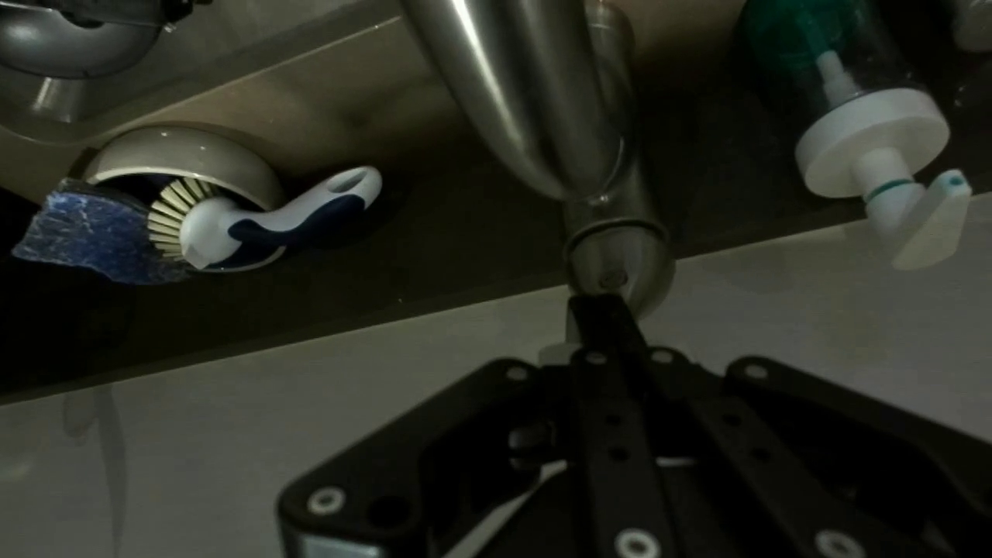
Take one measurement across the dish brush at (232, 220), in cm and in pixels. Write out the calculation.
True size: about 14.0 cm
Edge pixels: (147, 226), (361, 213)
Size in pixels = sqrt((361 - 147)^2 + (226 - 213)^2) = 214 px
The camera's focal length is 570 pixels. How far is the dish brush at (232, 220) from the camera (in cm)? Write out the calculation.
Distance = focal length * true size / size in pixels = 570 * 14.0 / 214 = 37.3 cm
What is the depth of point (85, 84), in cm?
37.7
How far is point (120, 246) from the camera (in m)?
0.387
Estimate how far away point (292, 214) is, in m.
0.382
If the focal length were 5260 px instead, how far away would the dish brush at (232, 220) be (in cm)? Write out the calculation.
Distance = focal length * true size / size in pixels = 5260 * 14.0 / 214 = 344.1 cm
